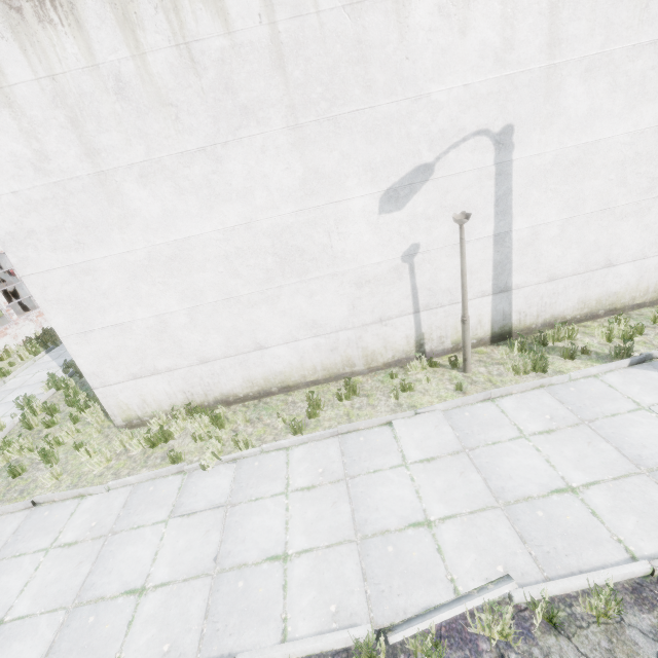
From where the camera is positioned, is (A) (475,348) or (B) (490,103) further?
(A) (475,348)

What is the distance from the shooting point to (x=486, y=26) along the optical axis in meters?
5.36

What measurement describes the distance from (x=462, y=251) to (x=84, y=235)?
695 centimetres

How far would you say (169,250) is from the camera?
249 inches

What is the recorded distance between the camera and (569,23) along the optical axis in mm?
5449

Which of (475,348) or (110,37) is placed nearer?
(110,37)

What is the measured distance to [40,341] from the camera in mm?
15258

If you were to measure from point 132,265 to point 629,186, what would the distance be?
10050mm

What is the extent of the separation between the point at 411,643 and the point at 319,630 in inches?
40.4

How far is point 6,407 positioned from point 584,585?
1471cm

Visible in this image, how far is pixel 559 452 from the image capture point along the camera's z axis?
4988mm

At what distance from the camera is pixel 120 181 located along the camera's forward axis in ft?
18.9

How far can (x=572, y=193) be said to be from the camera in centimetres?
662

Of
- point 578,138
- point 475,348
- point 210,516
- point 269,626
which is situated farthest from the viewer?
point 475,348

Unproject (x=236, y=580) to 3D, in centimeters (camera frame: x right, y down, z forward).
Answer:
(-121, 331, 434)

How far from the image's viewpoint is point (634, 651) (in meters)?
3.04

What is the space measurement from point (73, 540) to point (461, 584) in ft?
19.7

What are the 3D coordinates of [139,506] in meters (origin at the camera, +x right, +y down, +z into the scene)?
(-3.34, 3.12, 5.79)

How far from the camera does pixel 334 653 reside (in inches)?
137

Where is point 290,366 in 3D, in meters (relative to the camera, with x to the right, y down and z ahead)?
(-0.89, 0.87, 7.64)

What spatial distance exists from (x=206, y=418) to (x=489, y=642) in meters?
5.98

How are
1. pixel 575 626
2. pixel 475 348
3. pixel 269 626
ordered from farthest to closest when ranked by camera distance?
1. pixel 475 348
2. pixel 269 626
3. pixel 575 626

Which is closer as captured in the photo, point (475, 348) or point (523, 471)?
point (523, 471)
